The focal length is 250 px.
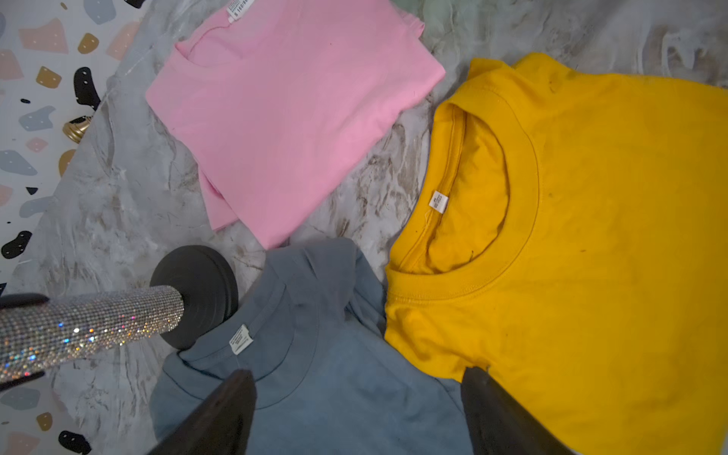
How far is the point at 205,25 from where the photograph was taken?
0.920ft

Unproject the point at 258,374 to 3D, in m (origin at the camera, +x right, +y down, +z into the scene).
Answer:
(-0.102, 0.131, 0.254)

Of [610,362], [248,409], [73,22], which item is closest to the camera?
[248,409]

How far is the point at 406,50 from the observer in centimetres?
22.1

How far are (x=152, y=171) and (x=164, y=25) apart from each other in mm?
171

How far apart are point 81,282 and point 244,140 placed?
0.992ft

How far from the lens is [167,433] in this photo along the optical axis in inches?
10.37

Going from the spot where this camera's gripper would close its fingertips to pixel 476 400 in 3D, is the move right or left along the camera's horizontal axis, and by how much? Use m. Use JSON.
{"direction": "right", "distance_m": 0.038}

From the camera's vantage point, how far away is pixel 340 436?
232 millimetres

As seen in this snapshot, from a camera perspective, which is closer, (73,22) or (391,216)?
(391,216)

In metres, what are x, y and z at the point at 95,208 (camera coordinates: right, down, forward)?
(-0.349, -0.033, 0.335)

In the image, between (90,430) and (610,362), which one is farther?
(90,430)

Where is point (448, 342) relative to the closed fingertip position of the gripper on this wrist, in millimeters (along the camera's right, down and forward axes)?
(71, 32, 110)

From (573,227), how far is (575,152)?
0.170ft

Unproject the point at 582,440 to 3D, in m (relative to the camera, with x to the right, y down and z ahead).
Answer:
(0.169, 0.146, 0.193)

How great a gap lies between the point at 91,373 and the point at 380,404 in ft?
1.254

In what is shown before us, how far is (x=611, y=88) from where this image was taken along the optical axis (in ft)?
0.607

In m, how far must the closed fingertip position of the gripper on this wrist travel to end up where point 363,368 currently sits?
0.145

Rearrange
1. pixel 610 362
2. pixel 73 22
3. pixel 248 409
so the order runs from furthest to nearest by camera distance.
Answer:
pixel 73 22 > pixel 610 362 > pixel 248 409

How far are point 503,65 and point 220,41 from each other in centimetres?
28.0

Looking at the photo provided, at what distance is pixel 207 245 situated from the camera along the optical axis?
0.291 m

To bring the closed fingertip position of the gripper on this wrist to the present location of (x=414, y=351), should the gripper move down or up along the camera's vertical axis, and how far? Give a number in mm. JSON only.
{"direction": "down", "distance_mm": 38}

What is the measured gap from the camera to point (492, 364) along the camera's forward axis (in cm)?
20.3

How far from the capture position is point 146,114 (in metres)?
0.318

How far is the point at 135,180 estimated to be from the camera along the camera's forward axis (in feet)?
1.048

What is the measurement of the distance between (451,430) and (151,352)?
34.1cm
